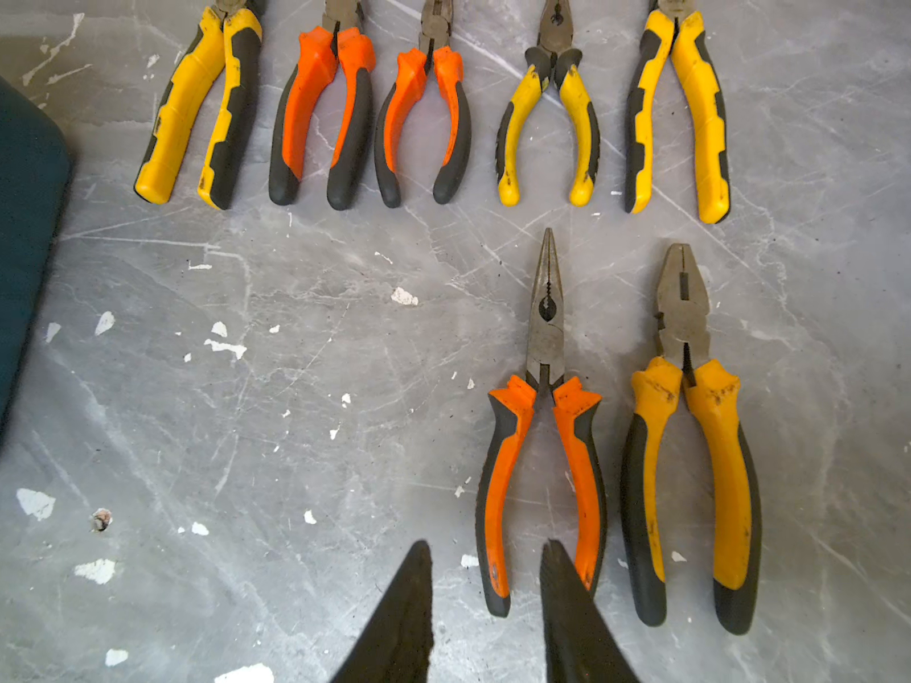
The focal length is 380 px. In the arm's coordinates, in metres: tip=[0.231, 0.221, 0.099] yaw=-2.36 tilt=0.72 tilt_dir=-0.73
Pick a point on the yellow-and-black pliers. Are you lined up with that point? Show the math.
Yellow-and-black pliers: pixel (552, 58)
Where the gripper would land if lowered vertically: (490, 514)
Error right in the image ≈ 0.037 m
Error up in the image ≈ 0.238 m
Image right, in the arm's axes = (cos(yaw), sin(yaw)) = (cos(-2.36), sin(-2.36)) = (-0.710, -0.704)
Image up, in the arm's axes = (-sin(yaw), cos(yaw)) = (0.704, -0.710)
Move = error right · image right + error up · image up = 0.037 · (-0.710, -0.704) + 0.238 · (0.704, -0.710) = (0.141, -0.195) m
New position = tip + move = (0.231, 0.221) + (0.141, -0.195) = (0.372, 0.026) m
Length of the move = √(0.141² + (-0.195)²) = 0.241 m
Lined up (within 0.02 m)? 0.241 ≥ 0.02, so no
